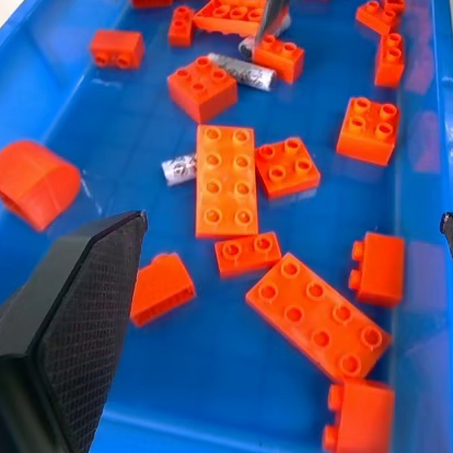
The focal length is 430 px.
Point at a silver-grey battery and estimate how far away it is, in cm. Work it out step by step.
Position in the image: (258, 77)
Endpoints: (218, 65), (272, 81)
Span in pixels = √((272 − 218)² + (81 − 65)²) = 56 px
True span ≈ 3.7 cm
Depth = focal length × true span ÷ span in pixels = 430 × 3.7 ÷ 56 = 28.4 cm
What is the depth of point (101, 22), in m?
0.29
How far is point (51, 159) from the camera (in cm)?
21.1
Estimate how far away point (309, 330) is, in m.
0.18
